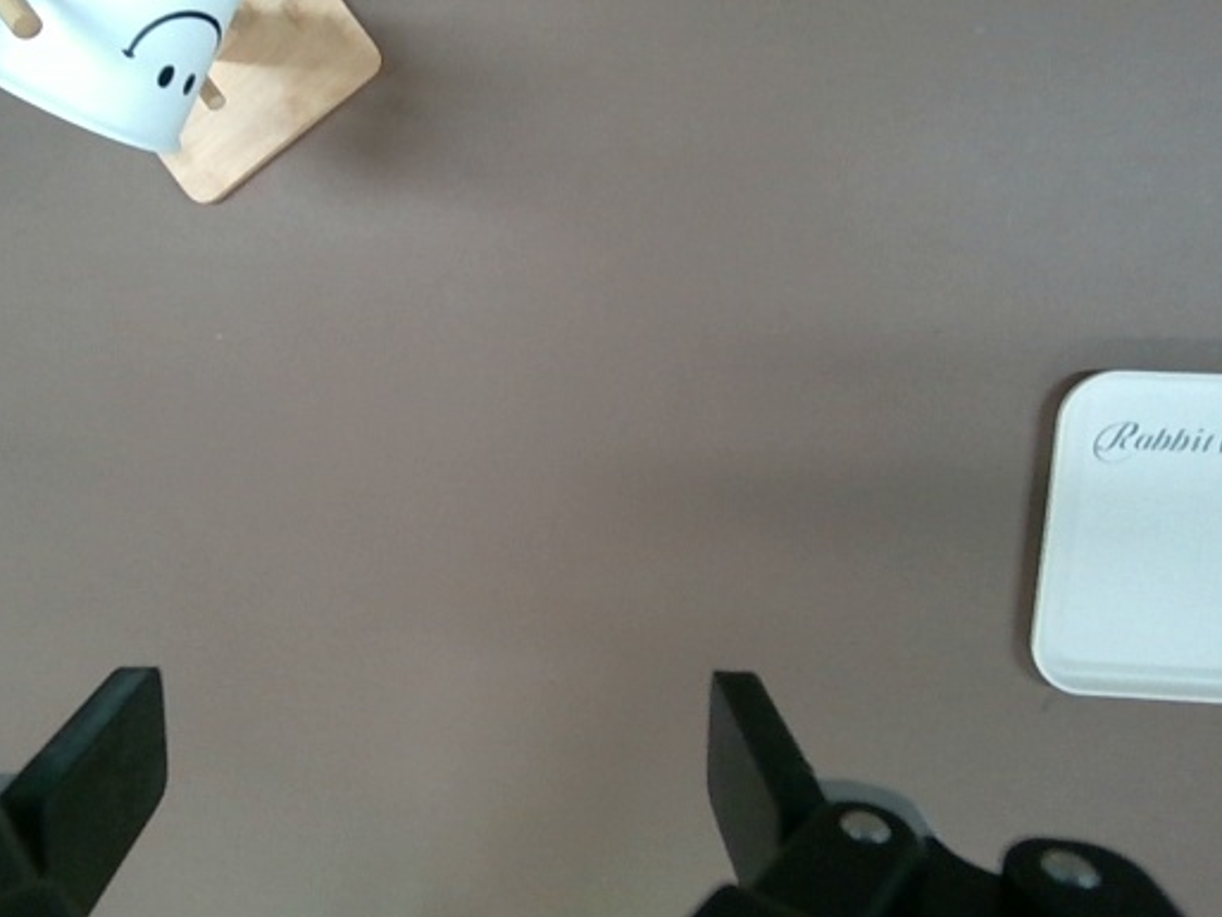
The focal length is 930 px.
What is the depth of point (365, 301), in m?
0.632
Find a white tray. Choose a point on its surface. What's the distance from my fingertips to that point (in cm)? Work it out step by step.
Where the fingertips would meet: pixel (438, 721), depth ≈ 16.4 cm
White tray: pixel (1142, 613), depth ≈ 61.0 cm
Ahead = object depth − fingertip depth = 61.0 − 16.4 = 44.6 cm
Right of the fingertips ≈ 44.2 cm
Down from the fingertips ≈ 9.9 cm
Distance = √(ahead² + right² + down²) = √(44.6² + 44.2² + 9.9²) = 63.6 cm
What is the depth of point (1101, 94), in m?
0.574
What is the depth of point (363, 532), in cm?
65.5
